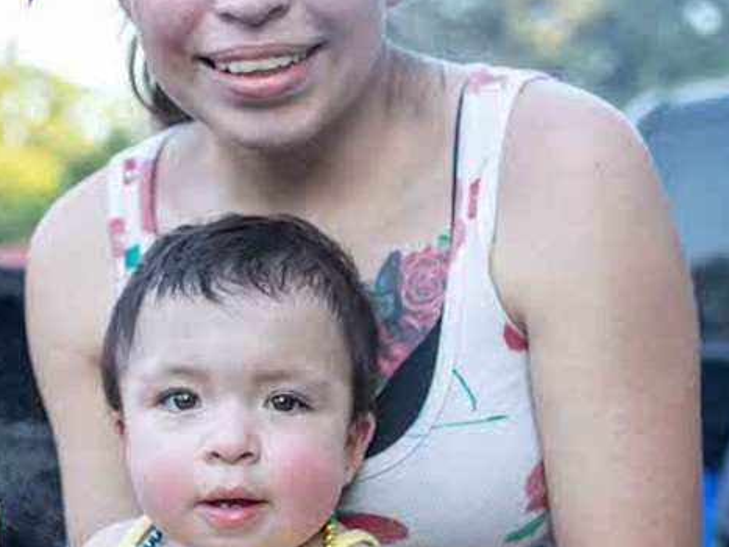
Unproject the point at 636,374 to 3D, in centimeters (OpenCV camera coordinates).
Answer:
(27, 10, 174)

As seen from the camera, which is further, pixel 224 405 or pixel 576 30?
pixel 576 30

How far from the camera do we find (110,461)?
1.95m

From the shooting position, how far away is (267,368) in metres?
1.64

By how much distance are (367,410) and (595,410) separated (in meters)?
0.23

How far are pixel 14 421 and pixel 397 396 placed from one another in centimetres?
40

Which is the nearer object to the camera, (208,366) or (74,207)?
(208,366)

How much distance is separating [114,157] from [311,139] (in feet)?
1.24

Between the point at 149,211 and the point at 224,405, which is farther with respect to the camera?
the point at 149,211

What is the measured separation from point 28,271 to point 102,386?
226 mm

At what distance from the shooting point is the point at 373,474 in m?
1.79

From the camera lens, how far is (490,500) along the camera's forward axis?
5.87 ft

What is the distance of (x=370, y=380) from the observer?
172cm

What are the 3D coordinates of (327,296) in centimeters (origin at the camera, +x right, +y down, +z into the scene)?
(-4, 2, 170)

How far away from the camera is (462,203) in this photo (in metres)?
1.83

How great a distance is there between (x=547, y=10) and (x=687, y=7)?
4044 mm

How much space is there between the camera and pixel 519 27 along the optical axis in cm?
4251

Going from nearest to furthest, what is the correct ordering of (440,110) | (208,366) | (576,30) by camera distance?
(208,366), (440,110), (576,30)

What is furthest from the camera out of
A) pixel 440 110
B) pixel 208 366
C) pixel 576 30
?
pixel 576 30

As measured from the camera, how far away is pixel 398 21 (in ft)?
6.94

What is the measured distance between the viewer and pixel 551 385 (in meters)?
1.75

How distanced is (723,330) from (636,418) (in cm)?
275

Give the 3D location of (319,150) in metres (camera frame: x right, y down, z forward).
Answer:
(-0.05, -0.14, 1.95)
